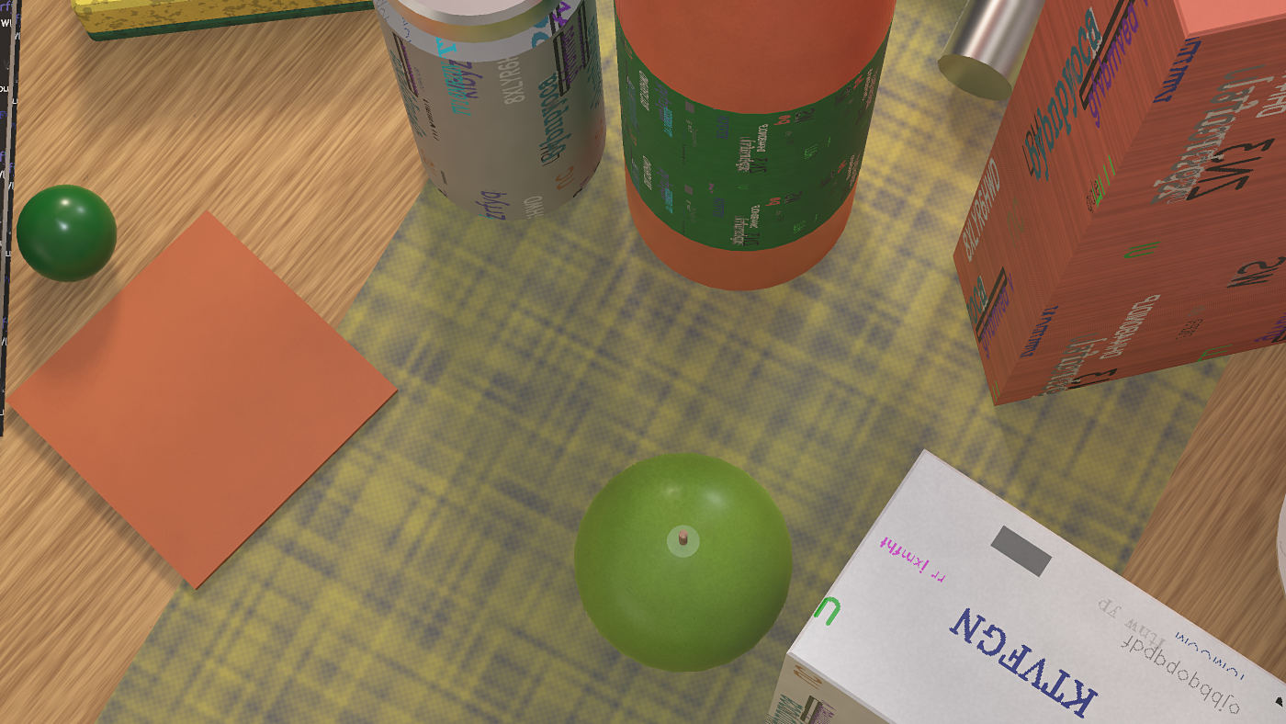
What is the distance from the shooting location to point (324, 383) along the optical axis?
0.72 m

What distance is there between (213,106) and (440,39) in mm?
171

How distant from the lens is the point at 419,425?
2.348ft

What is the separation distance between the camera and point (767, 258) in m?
0.70

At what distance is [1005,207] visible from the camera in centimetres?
63.6

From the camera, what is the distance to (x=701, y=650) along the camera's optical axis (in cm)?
64.9

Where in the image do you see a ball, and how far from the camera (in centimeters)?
(66, 232), 70.5 centimeters

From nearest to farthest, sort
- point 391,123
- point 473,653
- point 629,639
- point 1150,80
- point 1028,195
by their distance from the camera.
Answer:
point 1150,80
point 1028,195
point 629,639
point 473,653
point 391,123

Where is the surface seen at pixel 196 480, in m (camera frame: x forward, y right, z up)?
(0.709, -0.143, -0.038)

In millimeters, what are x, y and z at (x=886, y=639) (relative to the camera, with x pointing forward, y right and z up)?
(496, 55, -62)

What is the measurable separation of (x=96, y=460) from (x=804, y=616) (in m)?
0.23

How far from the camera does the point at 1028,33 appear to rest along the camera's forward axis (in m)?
0.73

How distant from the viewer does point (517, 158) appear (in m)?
0.68

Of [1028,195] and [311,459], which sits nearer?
[1028,195]

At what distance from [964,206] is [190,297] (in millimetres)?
257

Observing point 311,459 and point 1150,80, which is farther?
point 311,459

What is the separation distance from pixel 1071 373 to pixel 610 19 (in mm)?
198

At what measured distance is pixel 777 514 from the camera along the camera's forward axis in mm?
661
